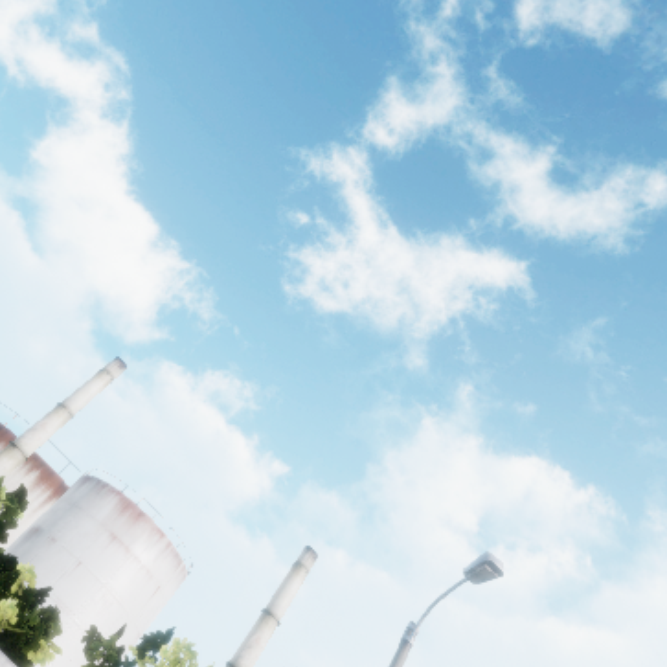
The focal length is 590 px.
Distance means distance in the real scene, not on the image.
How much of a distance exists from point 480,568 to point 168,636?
16.7 meters

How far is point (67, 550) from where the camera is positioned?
1862 inches

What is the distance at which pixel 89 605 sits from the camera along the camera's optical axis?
46.3 metres

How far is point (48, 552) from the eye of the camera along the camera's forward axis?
47.2 meters

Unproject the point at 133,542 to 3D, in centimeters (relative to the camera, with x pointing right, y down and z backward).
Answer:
(-1644, 1640, -4922)

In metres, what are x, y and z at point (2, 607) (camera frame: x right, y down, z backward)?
(-11.70, 9.36, -21.41)

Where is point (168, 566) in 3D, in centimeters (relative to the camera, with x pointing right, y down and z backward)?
(-1408, 1888, -5125)

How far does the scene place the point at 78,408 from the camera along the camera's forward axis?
5176 centimetres

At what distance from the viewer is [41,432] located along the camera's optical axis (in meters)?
49.3

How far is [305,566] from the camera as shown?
5637cm

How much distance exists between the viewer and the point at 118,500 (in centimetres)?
5036

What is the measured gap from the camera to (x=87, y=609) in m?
46.1

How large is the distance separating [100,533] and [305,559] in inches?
730

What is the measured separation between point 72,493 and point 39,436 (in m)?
6.11

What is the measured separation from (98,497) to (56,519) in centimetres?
356

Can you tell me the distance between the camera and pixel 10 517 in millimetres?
26965
